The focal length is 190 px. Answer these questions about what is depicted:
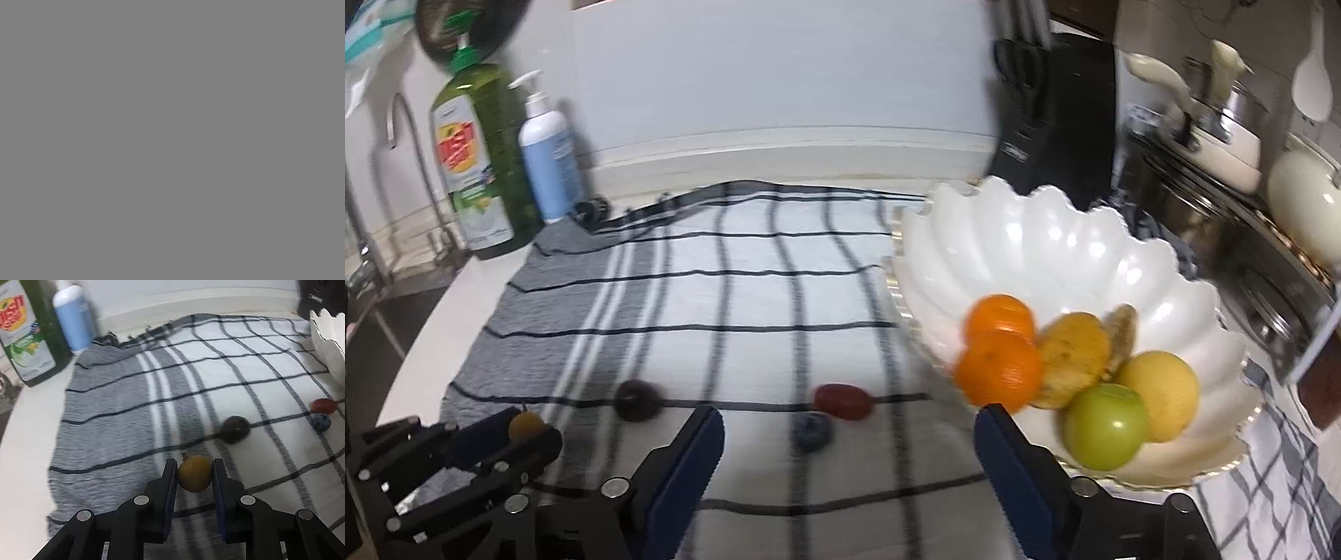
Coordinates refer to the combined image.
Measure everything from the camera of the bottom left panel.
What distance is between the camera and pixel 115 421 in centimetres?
20.5

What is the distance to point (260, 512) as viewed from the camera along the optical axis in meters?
0.063

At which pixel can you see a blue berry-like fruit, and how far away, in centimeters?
(321, 422), 15.6 centimeters

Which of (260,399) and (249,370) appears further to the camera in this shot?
(249,370)

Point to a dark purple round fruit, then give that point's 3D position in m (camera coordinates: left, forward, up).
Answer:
(235, 429), at (-0.054, 0.158, -0.008)

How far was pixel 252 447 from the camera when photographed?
16.5 centimetres

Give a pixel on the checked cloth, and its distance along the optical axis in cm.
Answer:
(259, 378), 22.2 cm

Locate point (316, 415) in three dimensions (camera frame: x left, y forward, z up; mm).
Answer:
(-154, 166, 4)

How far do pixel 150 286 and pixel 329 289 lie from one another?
1.339 feet

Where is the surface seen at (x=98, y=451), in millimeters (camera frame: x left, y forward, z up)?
(75, 181, -32)

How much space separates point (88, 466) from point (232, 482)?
0.461 feet

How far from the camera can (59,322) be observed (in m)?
0.267

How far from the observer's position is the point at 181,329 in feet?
1.064

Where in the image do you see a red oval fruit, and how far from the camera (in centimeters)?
[325, 406], 16.6 centimeters

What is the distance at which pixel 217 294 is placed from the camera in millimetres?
347

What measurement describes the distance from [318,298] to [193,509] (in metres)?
0.511

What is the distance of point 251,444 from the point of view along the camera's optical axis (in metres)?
0.167

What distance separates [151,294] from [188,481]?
0.376m

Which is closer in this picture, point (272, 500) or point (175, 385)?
point (272, 500)

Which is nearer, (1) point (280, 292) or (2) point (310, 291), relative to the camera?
(2) point (310, 291)

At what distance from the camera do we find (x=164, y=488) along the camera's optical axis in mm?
87
